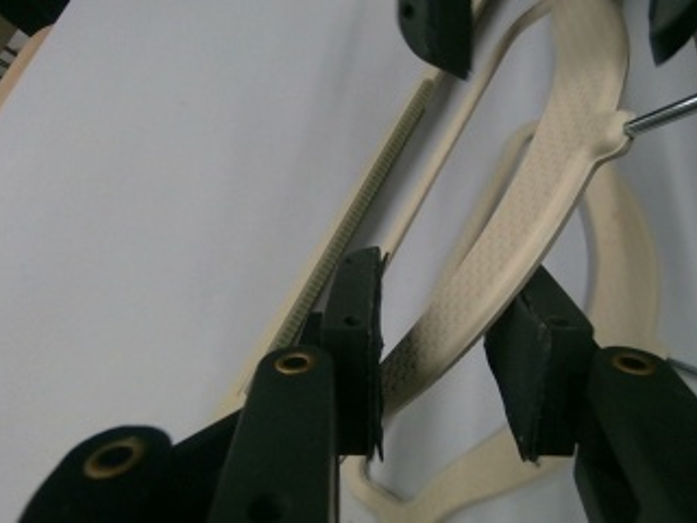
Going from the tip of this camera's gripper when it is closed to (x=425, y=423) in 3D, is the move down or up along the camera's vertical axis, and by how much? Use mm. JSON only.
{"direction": "down", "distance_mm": 46}

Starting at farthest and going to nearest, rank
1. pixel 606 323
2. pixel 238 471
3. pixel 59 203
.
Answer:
pixel 59 203, pixel 606 323, pixel 238 471

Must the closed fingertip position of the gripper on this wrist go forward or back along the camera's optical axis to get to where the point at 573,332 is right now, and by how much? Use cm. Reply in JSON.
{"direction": "back", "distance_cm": 4.2}

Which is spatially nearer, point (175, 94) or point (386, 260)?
point (386, 260)

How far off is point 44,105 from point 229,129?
21.6cm

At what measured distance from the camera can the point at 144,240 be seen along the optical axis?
0.260 m

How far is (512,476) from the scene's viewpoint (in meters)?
0.133

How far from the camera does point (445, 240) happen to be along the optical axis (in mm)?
182

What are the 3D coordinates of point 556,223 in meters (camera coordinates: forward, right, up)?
(0.076, 0.035, 0.006)

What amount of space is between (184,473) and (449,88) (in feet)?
0.659

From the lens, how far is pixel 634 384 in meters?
0.063

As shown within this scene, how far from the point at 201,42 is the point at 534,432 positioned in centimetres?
34.6

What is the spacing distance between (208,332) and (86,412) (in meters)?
0.068

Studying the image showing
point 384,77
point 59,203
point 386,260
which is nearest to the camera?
point 386,260

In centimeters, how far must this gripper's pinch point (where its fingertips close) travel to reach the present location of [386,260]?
7.8

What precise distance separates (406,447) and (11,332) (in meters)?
0.236

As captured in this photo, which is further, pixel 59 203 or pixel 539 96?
pixel 59 203

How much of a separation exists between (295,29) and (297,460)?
295 millimetres

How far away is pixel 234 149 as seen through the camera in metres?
0.266

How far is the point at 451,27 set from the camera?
0.110 meters

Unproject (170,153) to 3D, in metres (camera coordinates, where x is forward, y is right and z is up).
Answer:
(0.289, -0.105, 0.064)

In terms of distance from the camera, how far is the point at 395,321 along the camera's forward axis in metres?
0.176

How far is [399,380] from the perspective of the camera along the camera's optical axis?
9.0 centimetres

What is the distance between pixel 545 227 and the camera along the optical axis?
0.251 ft

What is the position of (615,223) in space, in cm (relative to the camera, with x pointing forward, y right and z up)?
(15.5, 9.2, 1.3)

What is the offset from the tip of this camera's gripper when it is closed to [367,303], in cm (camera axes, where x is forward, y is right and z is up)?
(-2.9, -1.5, 0.0)

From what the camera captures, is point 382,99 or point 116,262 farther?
point 116,262
